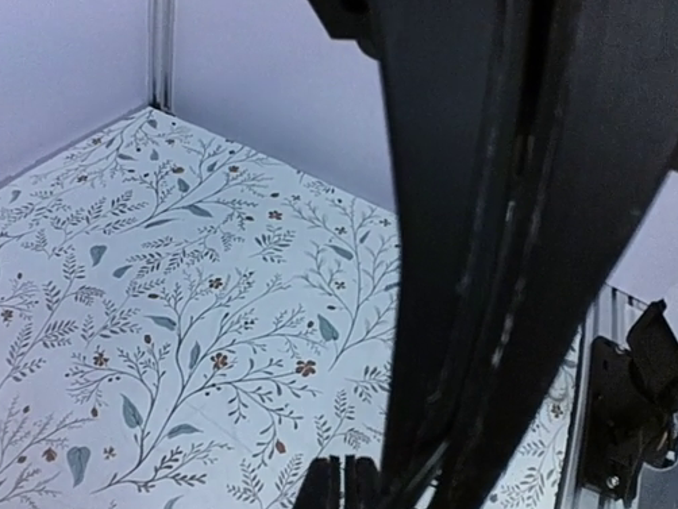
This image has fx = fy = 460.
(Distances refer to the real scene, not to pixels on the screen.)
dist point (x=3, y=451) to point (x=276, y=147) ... 0.547m
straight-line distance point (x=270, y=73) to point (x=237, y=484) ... 0.528m
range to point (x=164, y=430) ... 0.325m
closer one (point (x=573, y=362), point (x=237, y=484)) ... point (x=237, y=484)
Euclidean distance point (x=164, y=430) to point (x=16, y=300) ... 0.203m
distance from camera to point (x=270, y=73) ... 0.617m
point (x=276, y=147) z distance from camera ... 0.684m
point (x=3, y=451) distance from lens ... 0.272m
